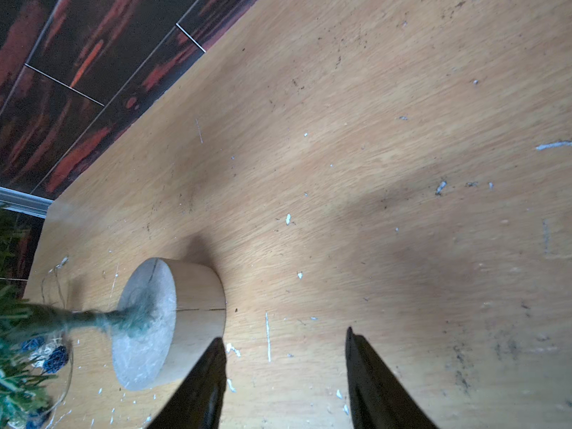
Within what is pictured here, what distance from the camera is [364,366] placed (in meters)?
0.079

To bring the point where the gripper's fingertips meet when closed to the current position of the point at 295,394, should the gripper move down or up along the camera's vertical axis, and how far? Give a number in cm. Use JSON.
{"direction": "down", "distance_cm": 6.3}

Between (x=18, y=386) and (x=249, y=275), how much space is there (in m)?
0.166

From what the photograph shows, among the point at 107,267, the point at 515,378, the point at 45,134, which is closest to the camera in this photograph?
the point at 515,378

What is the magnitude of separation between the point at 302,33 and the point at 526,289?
282 mm

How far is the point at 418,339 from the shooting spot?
135 millimetres

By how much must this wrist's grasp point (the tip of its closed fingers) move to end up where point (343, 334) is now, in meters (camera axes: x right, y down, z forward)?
(0.038, 0.022, 0.061)

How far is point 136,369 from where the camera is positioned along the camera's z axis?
18.1 cm

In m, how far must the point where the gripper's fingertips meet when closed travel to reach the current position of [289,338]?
0.087

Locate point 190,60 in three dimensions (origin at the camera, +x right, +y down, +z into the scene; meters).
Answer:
(-0.172, -0.257, 0.425)

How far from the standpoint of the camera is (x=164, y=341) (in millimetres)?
174

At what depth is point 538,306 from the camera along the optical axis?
0.114 meters

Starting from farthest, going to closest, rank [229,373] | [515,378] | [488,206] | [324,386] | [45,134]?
[45,134] → [229,373] → [324,386] → [488,206] → [515,378]

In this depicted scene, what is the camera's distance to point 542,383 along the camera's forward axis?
10.7 centimetres

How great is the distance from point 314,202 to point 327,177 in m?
0.021

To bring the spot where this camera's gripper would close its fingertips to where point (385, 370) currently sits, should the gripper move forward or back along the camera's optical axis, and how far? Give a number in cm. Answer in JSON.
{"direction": "back", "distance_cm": 2.0}

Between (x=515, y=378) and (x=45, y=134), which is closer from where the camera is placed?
(x=515, y=378)

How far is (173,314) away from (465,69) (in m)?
0.258

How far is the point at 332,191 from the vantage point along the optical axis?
189 mm

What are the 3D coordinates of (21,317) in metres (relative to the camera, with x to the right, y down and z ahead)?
(-0.148, 0.054, 0.132)

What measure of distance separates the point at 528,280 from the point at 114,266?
1.457 feet

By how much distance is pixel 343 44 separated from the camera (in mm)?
225

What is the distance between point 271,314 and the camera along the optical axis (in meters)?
0.188

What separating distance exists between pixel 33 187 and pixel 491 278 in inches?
36.73

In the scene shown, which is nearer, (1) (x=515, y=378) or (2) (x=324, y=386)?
(1) (x=515, y=378)

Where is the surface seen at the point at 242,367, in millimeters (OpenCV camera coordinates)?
(-34, 113, 190)

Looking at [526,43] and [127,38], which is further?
[127,38]
